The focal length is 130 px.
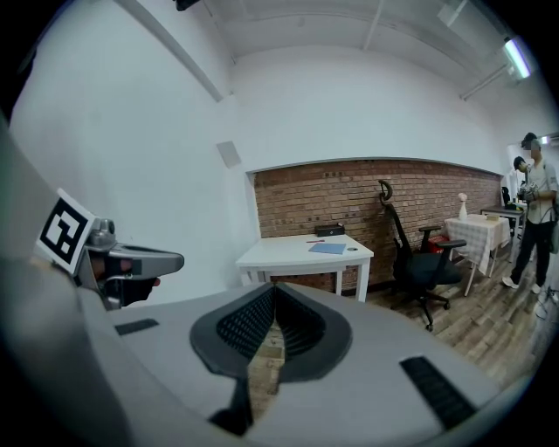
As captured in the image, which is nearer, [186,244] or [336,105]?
[186,244]

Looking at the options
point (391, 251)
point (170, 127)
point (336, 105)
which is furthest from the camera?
point (391, 251)

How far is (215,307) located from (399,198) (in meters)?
1.704

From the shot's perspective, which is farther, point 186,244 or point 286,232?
point 286,232

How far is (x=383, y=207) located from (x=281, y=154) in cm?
113.7

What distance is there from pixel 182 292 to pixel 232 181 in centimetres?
93.2

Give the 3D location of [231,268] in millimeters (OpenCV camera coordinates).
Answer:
(-394, 414, 1030)

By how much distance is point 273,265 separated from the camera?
73.3 centimetres

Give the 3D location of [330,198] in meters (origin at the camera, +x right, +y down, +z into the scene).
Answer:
(0.506, -0.197, 1.221)

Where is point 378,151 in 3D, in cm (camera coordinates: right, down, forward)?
(93.0, -62.6, 97.2)

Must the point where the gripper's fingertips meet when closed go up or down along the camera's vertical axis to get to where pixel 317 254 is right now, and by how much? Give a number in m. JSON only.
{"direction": "down", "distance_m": 0.158}

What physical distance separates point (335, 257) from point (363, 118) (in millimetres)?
1316

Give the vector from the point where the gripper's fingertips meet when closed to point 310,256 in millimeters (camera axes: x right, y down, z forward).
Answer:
(196, 166, 641)

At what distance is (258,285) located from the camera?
9.9 cm

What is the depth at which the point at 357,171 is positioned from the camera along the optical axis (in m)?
1.154

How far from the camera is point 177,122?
550 millimetres

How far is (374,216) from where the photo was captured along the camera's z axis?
1.164m

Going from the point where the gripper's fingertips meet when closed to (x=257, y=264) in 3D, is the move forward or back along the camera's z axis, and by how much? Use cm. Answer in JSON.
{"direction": "forward", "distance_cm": 63.7}

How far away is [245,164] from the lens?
1.156m

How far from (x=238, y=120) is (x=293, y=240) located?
1.285m

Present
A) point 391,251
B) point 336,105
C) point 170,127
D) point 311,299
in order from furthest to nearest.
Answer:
1. point 391,251
2. point 336,105
3. point 170,127
4. point 311,299

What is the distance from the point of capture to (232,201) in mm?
1144

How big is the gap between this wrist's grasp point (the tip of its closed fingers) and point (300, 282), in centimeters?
139.7

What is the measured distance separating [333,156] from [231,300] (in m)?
1.250

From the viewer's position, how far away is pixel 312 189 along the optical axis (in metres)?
1.240

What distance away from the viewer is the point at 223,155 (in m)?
1.035
